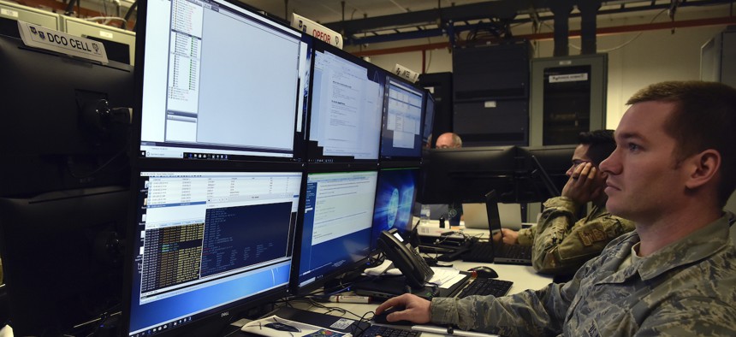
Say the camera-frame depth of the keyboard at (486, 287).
Looks like 1807 millimeters.
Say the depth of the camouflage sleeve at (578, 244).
Looks like 1926 millimeters.
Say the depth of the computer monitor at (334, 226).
Looks like 1675 millimeters.
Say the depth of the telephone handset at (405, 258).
Looks like 1753 millimeters.
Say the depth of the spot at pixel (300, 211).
Looks like 1504 millimeters.
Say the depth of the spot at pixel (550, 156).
Looks like 2480 millimeters.
